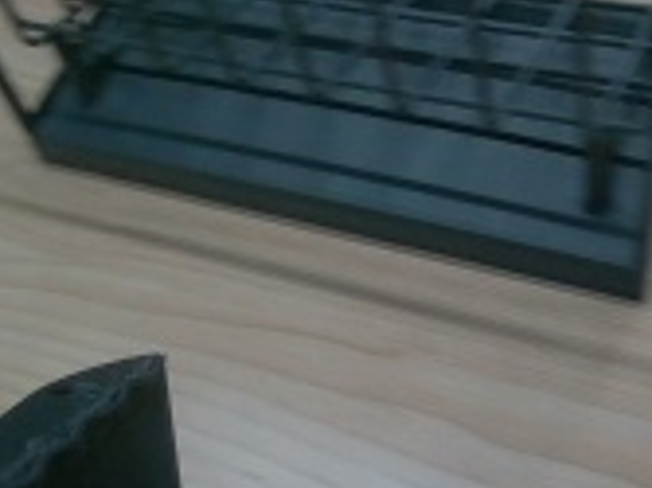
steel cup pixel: not found
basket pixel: column 368, row 80
